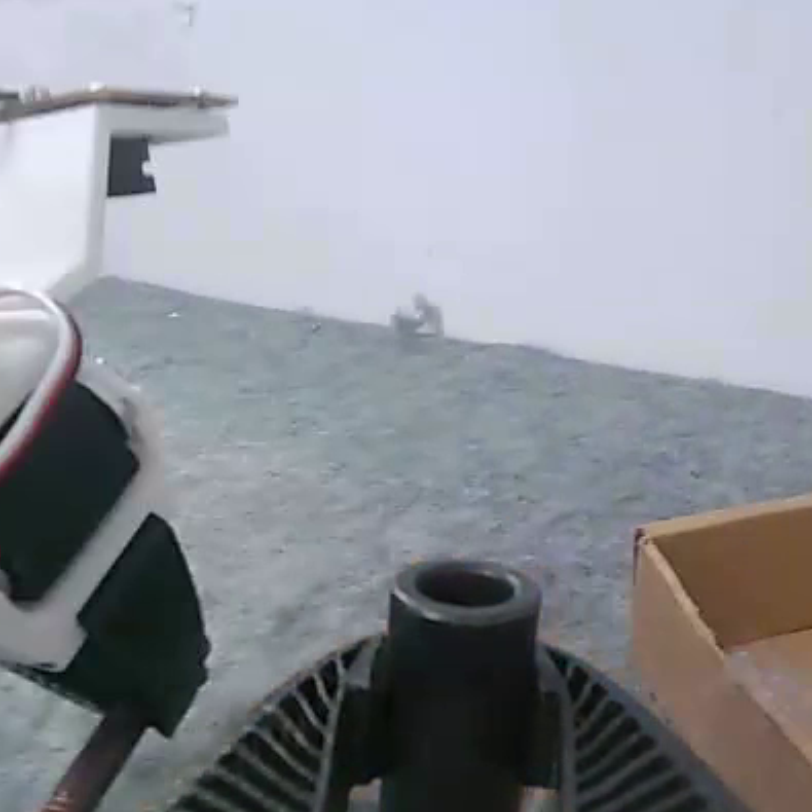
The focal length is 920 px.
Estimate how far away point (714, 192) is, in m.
0.45
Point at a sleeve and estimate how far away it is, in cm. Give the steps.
Position in the image: (453, 741)
Edges: (377, 711), (535, 719)
Span in pixels = √((535 − 377)² + (719 − 711)²) = 158 px
True span ≈ 1.9 cm
Depth = focal length × true span ÷ span in pixels = 920 × 1.9 ÷ 158 = 11.1 cm
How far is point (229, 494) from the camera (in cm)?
37.2
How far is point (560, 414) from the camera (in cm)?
44.2
